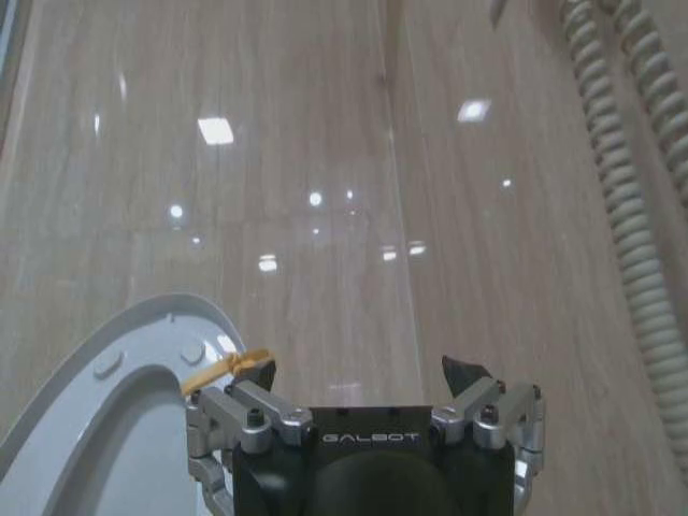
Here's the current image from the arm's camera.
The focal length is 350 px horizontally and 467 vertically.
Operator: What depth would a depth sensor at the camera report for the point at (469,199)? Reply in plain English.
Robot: 18.5 inches or so.
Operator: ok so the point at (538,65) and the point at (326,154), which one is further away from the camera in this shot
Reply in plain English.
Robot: Farther: the point at (326,154)
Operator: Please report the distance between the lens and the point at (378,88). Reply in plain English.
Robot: It's roughly 38.2 inches from the lens.
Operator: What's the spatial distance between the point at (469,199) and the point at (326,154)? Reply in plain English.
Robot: It's about 20.1 inches.
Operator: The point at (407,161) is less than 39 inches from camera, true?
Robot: yes
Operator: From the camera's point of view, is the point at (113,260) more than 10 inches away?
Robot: yes
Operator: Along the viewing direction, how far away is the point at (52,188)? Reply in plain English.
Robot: The camera is 33.1 inches from the point at (52,188).
